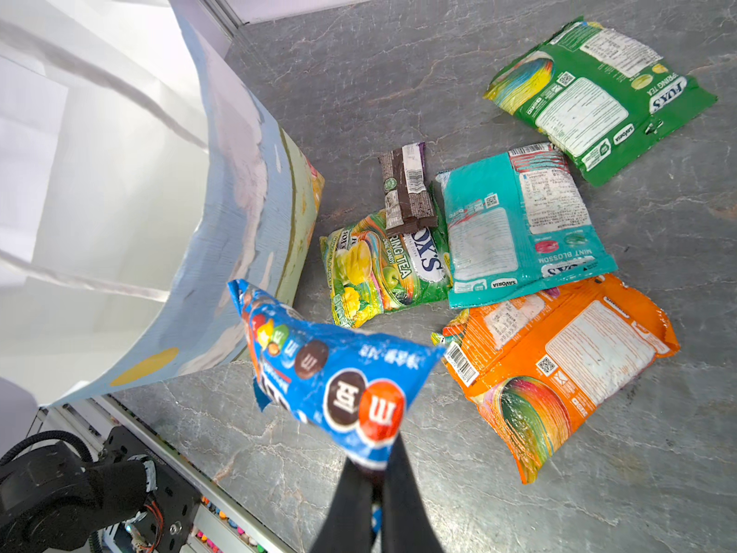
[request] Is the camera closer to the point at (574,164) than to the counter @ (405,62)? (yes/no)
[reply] Yes
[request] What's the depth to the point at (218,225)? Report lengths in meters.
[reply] Maybe 0.163 m.
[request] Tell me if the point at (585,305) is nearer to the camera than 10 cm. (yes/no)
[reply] No
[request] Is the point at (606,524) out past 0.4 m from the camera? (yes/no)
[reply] No
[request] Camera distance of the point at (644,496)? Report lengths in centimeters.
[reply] I'd say 23.0 cm.
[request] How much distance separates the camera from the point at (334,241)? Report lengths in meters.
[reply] About 0.371 m.
